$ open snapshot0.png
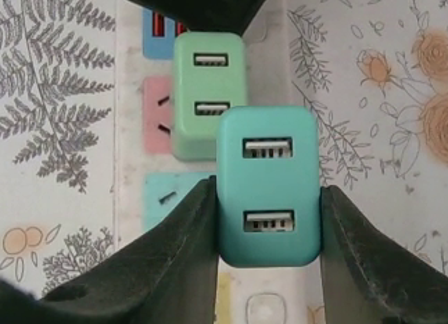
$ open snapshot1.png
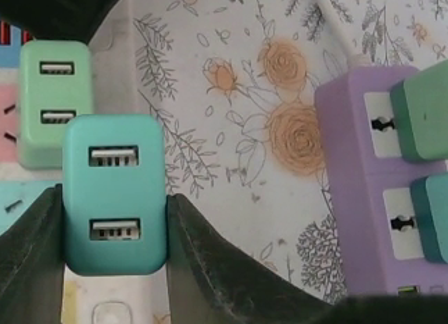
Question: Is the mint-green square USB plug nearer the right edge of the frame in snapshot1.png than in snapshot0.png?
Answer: no

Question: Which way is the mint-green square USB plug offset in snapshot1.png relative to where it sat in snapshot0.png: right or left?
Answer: left

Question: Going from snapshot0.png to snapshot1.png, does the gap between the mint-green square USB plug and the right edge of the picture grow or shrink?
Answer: grow

